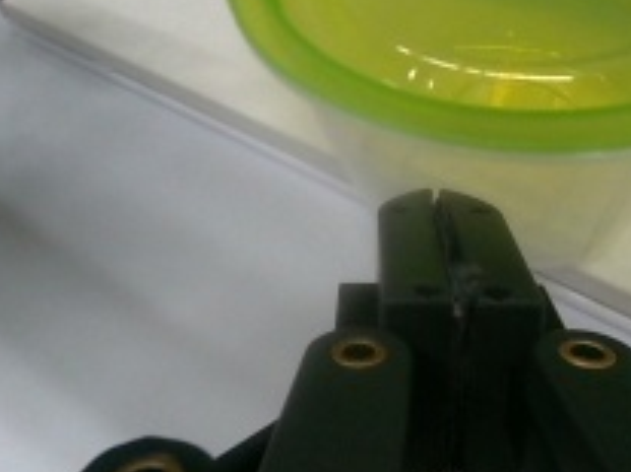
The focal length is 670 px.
farther from camera (point (172,50) vs point (242,382)) ... Point (172,50).
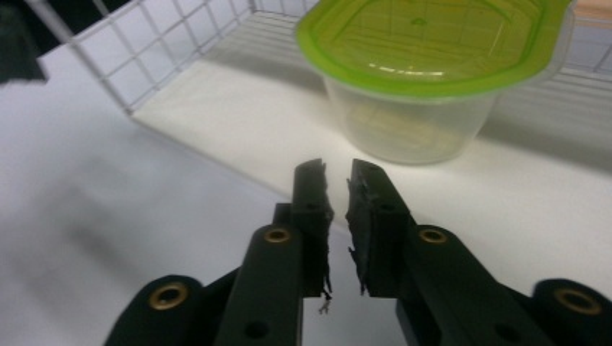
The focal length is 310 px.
farther from camera (point (572,209) vs point (136,313)) ... Point (572,209).
